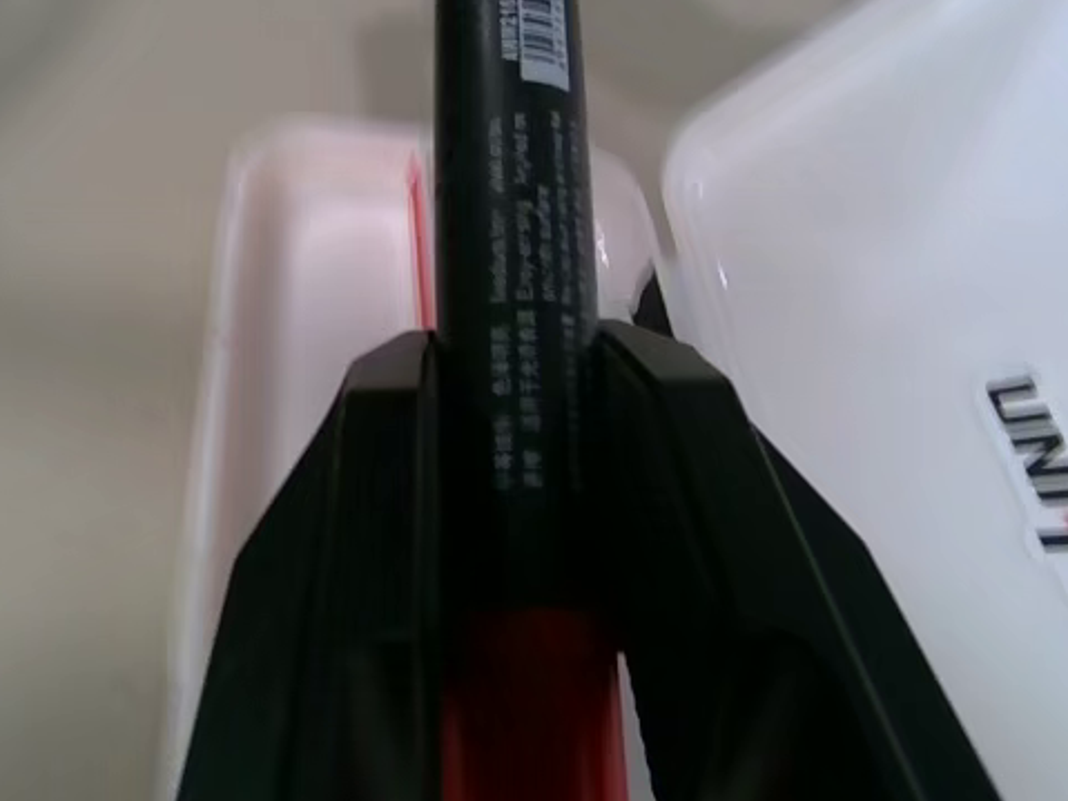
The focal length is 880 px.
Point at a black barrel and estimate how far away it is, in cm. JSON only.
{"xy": [513, 172], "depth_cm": 9.3}
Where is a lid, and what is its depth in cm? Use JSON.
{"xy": [915, 210], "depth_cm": 14.7}
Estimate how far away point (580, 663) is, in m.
0.077
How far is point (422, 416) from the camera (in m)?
0.072
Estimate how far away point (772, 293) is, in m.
0.162
